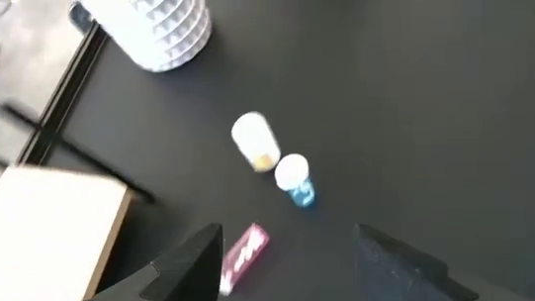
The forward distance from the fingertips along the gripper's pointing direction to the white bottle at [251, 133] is 0.19 metres.
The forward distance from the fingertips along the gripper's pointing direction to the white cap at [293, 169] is 0.15 metres.
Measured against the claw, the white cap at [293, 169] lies right.
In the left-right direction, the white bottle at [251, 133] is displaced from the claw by 0.02 metres left.
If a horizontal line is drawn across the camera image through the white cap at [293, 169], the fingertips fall below it.
